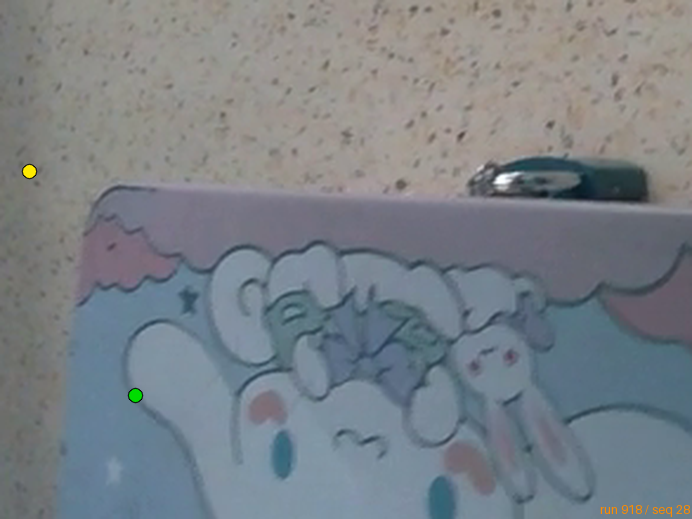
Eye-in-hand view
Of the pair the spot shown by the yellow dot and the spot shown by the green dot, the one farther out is the spot shown by the yellow dot.
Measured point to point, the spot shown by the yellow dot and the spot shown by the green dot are 20.5 cm apart.
